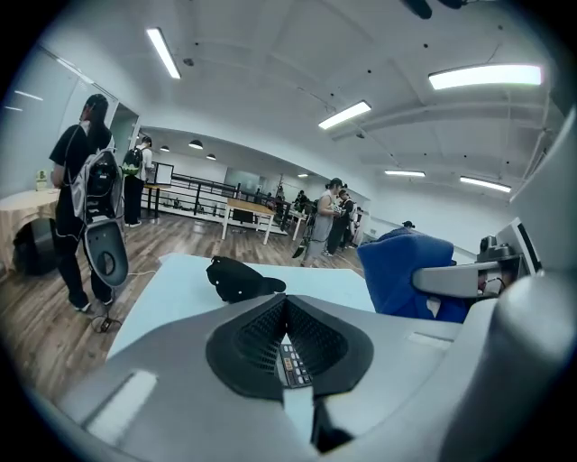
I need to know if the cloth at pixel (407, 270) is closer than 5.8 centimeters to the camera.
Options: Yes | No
No
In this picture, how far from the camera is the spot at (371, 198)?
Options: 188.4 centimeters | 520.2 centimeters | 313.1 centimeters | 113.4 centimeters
520.2 centimeters
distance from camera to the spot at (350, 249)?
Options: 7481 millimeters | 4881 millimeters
4881 millimeters
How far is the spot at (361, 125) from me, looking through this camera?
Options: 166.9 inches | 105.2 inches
105.2 inches
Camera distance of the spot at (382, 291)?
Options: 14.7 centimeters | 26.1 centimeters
14.7 centimeters
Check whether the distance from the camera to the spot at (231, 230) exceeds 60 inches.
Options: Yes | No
Yes
